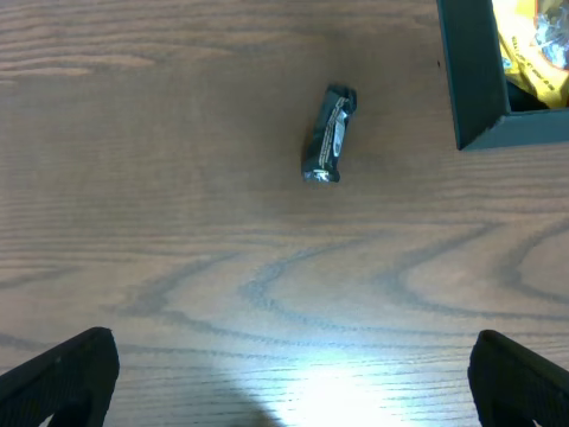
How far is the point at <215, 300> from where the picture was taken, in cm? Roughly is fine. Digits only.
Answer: 32
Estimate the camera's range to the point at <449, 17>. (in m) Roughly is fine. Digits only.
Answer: 0.32
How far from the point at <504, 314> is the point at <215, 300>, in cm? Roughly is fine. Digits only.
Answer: 24
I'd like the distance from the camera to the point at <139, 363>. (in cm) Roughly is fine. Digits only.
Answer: 32
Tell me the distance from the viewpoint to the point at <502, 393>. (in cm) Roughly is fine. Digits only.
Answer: 8
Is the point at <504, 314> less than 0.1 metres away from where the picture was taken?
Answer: No
